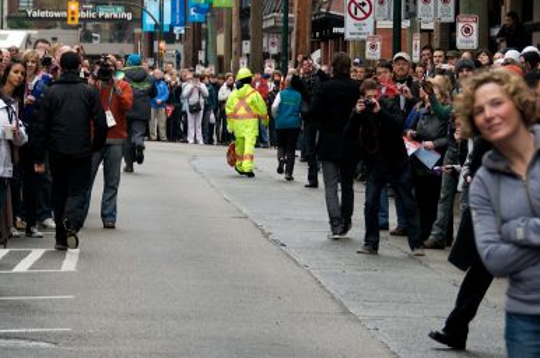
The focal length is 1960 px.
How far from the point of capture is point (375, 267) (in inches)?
738

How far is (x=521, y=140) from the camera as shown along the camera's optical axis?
268 inches

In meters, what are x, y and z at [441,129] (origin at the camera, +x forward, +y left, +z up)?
(20.37, -1.76, 0.51)

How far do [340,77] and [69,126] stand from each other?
420 centimetres

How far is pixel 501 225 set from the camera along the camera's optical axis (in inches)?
269

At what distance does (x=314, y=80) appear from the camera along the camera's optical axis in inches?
1365

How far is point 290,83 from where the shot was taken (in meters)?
37.1

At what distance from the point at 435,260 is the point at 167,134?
125ft

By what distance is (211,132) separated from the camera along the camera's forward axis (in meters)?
55.6

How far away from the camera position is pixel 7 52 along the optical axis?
20796mm

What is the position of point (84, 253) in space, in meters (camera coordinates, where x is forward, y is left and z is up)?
(19.35, 1.83, -0.74)

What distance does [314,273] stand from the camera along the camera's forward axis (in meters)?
18.1

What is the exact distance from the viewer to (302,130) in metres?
38.5

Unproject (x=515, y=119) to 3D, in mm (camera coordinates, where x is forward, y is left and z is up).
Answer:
(6775, -837, 204)
